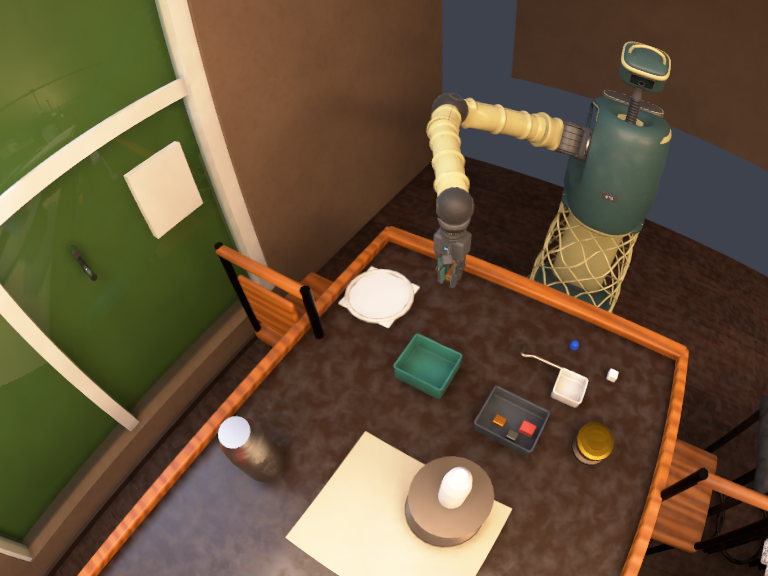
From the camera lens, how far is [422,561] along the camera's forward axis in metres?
0.78

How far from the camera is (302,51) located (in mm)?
1616

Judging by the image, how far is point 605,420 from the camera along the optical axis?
980mm

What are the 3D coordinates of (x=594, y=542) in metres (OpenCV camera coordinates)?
(0.529, 0.639, 0.758)

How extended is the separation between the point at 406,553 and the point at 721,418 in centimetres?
198.1

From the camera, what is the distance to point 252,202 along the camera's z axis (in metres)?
1.78

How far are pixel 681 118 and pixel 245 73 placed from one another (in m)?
5.14

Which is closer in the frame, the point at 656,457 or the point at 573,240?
the point at 656,457

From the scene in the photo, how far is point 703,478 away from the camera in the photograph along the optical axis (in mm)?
628

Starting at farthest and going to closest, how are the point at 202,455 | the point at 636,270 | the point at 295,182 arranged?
the point at 636,270
the point at 295,182
the point at 202,455

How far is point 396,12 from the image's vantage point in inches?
80.35

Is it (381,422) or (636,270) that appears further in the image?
(636,270)

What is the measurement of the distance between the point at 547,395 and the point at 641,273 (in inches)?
72.28

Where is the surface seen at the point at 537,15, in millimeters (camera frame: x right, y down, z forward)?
(1974, -3505, 4017)

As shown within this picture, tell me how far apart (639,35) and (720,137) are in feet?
5.47

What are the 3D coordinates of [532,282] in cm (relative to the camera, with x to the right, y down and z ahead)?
(50.9, -1.9, 130.0)

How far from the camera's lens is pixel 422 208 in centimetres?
286.2

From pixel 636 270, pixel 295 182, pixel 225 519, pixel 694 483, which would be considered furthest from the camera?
pixel 636 270

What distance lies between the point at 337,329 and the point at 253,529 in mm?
664

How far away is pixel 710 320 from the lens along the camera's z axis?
2.00 metres

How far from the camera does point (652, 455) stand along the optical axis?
884 mm

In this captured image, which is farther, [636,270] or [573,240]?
[636,270]

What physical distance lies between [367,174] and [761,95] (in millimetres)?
4936
